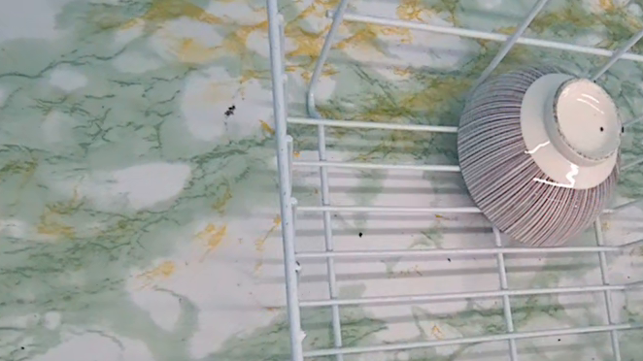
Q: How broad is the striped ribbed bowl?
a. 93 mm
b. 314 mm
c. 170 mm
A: a.
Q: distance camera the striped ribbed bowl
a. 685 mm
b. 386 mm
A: b.
